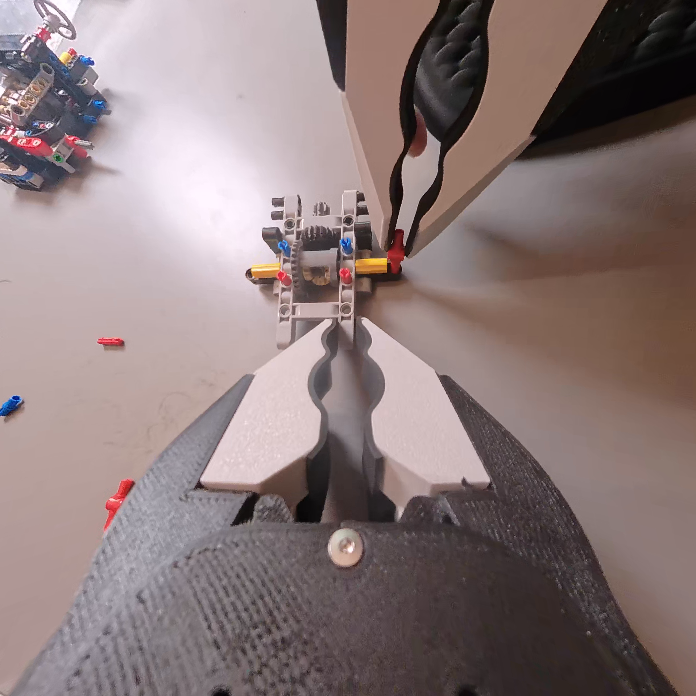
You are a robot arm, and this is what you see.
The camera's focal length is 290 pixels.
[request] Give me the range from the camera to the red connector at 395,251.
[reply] about 14.4 centimeters
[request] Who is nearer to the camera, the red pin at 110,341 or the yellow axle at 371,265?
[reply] the yellow axle
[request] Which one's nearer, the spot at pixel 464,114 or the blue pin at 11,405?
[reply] the spot at pixel 464,114
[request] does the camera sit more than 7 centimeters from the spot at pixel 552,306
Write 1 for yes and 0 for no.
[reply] 1
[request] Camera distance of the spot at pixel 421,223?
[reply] about 11.9 centimeters
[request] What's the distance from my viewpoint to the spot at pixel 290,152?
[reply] about 19.9 centimeters
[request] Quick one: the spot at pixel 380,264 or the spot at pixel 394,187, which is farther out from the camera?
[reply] the spot at pixel 380,264
